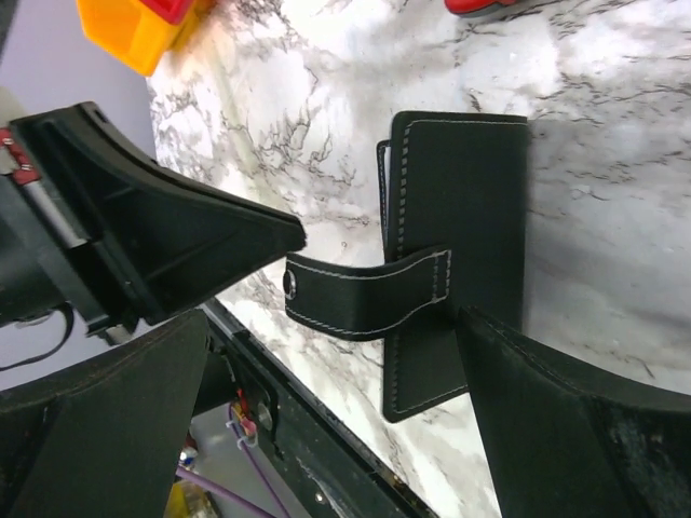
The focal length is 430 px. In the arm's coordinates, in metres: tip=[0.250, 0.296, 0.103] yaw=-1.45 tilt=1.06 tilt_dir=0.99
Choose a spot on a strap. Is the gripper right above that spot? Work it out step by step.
Strap: pixel (356, 304)
Going straight down, the gripper lands at: (331, 317)
Error right in the image: about 0.023 m
Error up in the image: about 0.012 m
Image right, in the arm's axes = (cos(yaw), sin(yaw)) = (cos(-1.45), sin(-1.45)) = (0.121, -0.993)
Image up, in the arm's axes = (-sin(yaw), cos(yaw)) = (0.993, 0.121)
Move = error right * image right + error up * image up = 0.023 * (0.121, -0.993) + 0.012 * (0.993, 0.121) = (0.015, -0.021) m
New position = tip + move = (0.250, 0.296) + (0.015, -0.021) = (0.265, 0.275) m
Distance to move = sqrt(0.015^2 + (-0.021)^2) = 0.026 m
Lined up (within 0.02 m)? 0.026 >= 0.02, so no
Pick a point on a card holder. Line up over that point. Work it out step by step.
Card holder: pixel (451, 180)
Going straight down, the gripper lands at: (331, 317)
Error right in the image: about 0.022 m
Error up in the image: about 0.046 m
Image right, in the arm's axes = (cos(yaw), sin(yaw)) = (cos(-1.45), sin(-1.45)) = (0.121, -0.993)
Image up, in the arm's axes = (-sin(yaw), cos(yaw)) = (0.993, 0.121)
Move = error right * image right + error up * image up = 0.022 * (0.121, -0.993) + 0.046 * (0.993, 0.121) = (0.048, -0.016) m
New position = tip + move = (0.250, 0.296) + (0.048, -0.016) = (0.298, 0.280) m
Distance to move = sqrt(0.048^2 + (-0.016)^2) = 0.051 m
Already lined up (within 0.02 m)? 0.051 >= 0.02, so no
